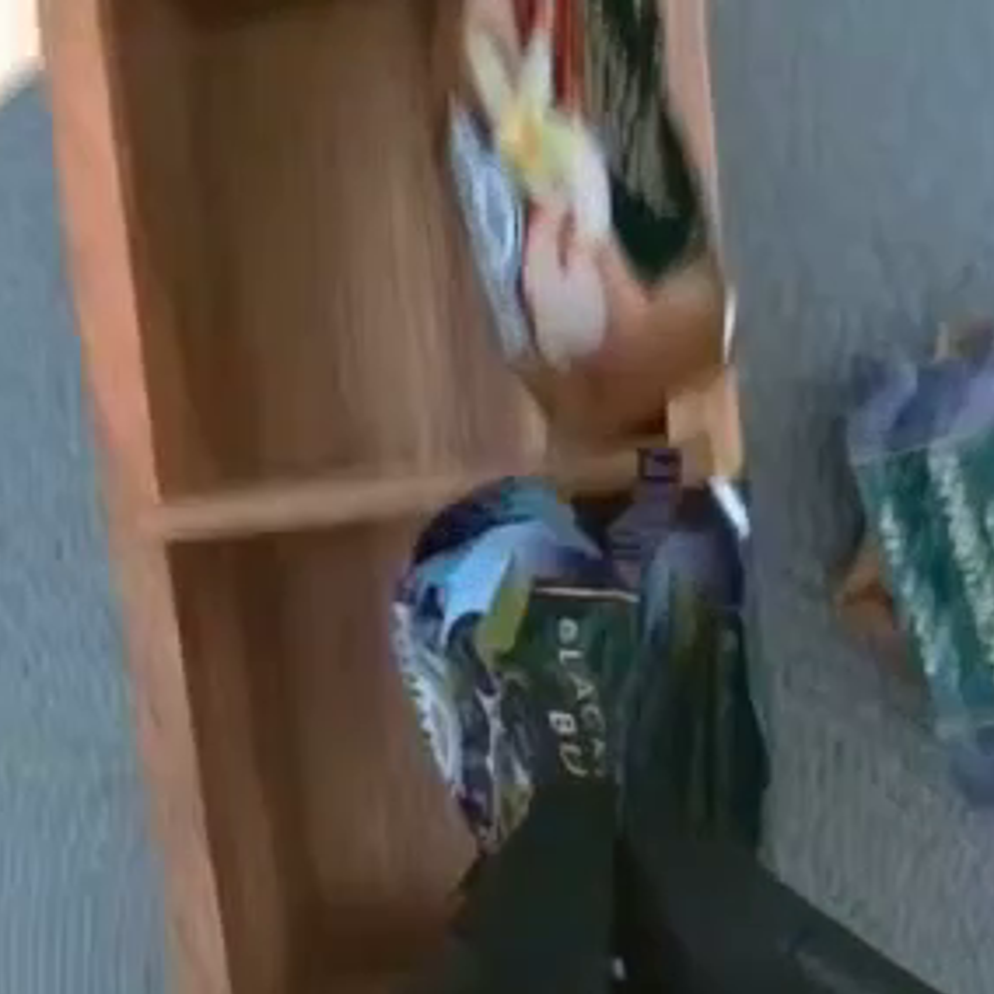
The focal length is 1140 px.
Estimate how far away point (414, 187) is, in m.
0.170
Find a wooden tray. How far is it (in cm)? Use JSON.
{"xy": [309, 400], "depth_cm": 17.7}
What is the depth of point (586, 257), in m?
0.130
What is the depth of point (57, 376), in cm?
19.2
